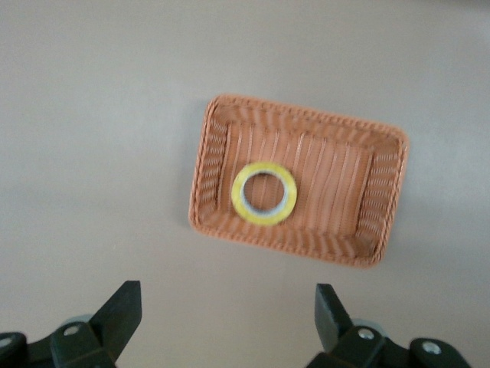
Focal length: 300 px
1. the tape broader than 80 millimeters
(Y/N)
Y
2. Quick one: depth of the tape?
549 millimeters
